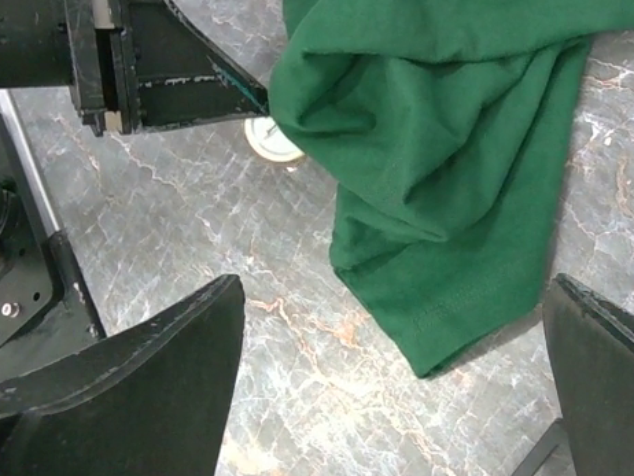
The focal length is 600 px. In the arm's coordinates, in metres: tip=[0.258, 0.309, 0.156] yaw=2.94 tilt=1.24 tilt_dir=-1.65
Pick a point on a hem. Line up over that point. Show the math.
Hem: at (438, 286)
Going straight down, the gripper lands at: (506, 349)
Error right in the image ≈ -0.030 m
Error up in the image ≈ 0.031 m
Image right, in the arm's axes = (cos(yaw), sin(yaw)) = (cos(2.94), sin(2.94)) = (-0.980, 0.200)
Image up, in the arm's axes = (-sin(yaw), cos(yaw)) = (-0.200, -0.980)
Move = error right * image right + error up * image up = -0.030 * (-0.980, 0.200) + 0.031 * (-0.200, -0.980) = (0.023, -0.036) m
Target = tip + move = (0.258, 0.309) + (0.023, -0.036) = (0.281, 0.273) m
Distance to move = sqrt(0.023^2 + (-0.036)^2) = 0.043 m
Lined up before the move (within 0.02 m)? 0.043 >= 0.02, so no
